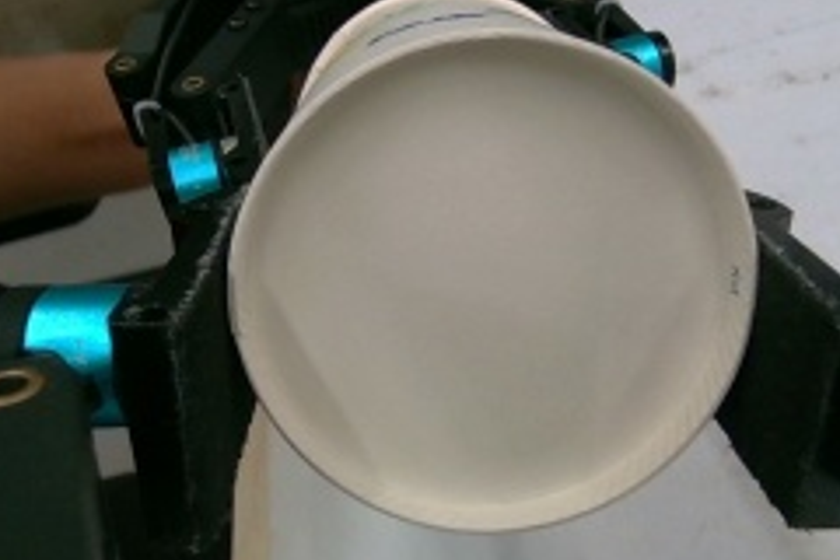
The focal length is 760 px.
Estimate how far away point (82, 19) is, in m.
1.75
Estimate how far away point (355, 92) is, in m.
0.08
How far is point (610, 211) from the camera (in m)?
0.08
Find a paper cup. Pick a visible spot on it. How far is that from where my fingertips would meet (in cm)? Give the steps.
Where the fingertips would meet: pixel (472, 327), depth ≈ 11.2 cm
Paper cup: pixel (491, 264), depth ≈ 8.1 cm
Forward = object depth - fingertip depth = 8.1 - 11.2 = -3.1 cm
Right of the fingertips ≈ 0.0 cm
Down from the fingertips ≈ -0.8 cm
Straight-line distance = √(forward² + right² + down²) = √((-3.1)² + 0.0² + (-0.8)²) = 3.2 cm
